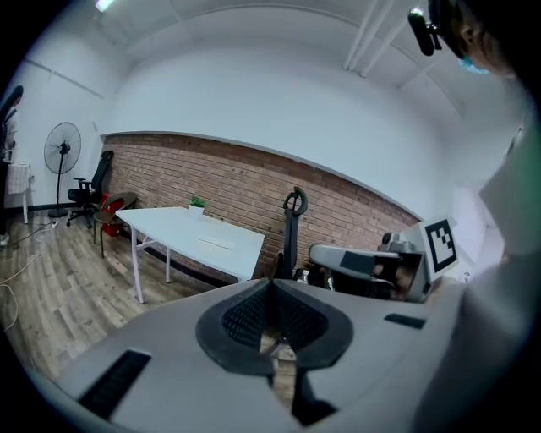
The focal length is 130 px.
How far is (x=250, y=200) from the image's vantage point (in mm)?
1153

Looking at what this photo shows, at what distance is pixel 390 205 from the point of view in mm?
1129

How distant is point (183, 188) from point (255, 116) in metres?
0.982

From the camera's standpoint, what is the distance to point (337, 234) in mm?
1172

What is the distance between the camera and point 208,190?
1.151m

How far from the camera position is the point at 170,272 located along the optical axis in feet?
3.767

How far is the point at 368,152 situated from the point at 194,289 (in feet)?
7.140

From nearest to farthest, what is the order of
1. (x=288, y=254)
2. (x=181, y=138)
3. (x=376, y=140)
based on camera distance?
(x=288, y=254)
(x=376, y=140)
(x=181, y=138)

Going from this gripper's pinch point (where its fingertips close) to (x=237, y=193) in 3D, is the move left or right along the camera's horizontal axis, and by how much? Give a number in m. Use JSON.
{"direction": "left", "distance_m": 0.312}

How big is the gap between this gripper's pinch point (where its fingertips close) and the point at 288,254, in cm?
55.4

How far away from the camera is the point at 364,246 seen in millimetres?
1178

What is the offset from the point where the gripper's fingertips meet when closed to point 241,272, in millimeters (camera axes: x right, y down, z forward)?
(-113, 150, 318)

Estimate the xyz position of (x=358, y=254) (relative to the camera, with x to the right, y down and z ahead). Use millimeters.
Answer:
(97, 42, 122)

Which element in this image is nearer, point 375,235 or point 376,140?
point 376,140

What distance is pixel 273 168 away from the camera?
112.2cm

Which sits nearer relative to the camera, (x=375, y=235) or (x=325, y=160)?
(x=325, y=160)

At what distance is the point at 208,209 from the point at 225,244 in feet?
2.382

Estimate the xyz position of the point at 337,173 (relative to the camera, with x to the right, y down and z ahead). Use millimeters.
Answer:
(584, -369, 1016)

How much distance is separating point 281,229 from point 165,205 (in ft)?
4.198

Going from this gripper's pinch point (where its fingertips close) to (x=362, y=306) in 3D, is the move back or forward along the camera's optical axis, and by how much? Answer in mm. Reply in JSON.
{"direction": "back", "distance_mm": 58}

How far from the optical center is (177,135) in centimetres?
110.0

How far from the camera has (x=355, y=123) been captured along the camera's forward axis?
93.2 centimetres

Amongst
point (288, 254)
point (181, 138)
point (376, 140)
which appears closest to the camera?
point (288, 254)

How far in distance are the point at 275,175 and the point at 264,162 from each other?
156 mm

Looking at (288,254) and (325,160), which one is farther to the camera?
(325,160)

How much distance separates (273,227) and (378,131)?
1.466 m

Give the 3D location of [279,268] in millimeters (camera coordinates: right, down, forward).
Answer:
(57, 357, 827)
